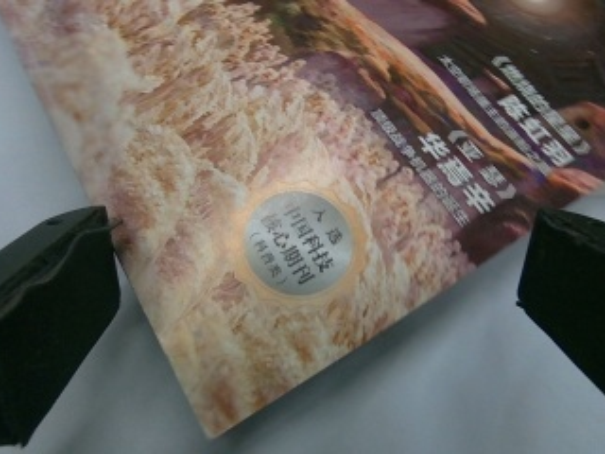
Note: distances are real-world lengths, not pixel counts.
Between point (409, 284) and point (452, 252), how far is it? approximately 1.5 centimetres
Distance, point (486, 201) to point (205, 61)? approximately 8.2 centimetres
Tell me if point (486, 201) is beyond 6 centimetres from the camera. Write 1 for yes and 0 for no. 1
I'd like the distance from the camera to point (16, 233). approximately 10.8 centimetres
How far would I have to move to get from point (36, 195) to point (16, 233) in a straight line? approximately 1.2 centimetres
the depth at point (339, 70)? approximately 10.5 centimetres
